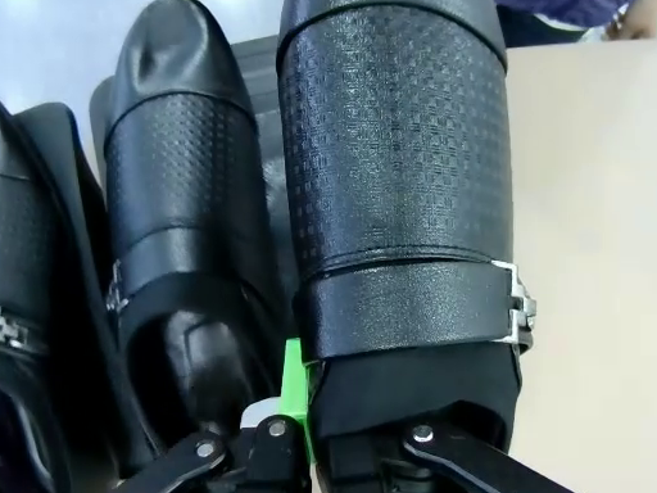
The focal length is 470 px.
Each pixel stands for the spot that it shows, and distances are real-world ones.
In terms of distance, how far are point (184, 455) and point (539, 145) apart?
1.259 ft

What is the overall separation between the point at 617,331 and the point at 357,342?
358 mm

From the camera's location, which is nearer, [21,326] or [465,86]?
[465,86]

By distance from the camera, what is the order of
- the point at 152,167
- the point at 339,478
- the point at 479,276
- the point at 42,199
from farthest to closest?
the point at 42,199 > the point at 152,167 > the point at 479,276 > the point at 339,478

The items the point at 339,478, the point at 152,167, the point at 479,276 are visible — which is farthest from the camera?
the point at 152,167

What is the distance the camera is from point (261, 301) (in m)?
0.193

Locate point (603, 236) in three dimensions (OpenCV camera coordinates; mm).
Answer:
(247, -8, 368)

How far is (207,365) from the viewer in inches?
7.13

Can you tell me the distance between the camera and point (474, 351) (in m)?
0.109

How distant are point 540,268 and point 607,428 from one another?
162mm

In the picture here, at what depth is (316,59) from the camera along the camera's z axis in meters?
0.118

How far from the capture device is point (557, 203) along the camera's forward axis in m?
0.371

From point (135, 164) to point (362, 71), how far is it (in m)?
0.127

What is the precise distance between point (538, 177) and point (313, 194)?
0.320 m

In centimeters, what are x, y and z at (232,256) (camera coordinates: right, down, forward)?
(-3.9, 0.4, 19.0)

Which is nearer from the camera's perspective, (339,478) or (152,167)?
(339,478)

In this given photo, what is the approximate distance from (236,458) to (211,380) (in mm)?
86

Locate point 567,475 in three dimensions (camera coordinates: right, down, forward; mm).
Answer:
(210, 200, 335)

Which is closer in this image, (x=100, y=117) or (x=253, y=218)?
(x=253, y=218)

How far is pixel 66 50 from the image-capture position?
4.481 ft

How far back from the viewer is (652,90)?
39.4 cm

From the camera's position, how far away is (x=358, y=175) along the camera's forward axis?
0.113m

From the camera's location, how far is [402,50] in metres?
0.112
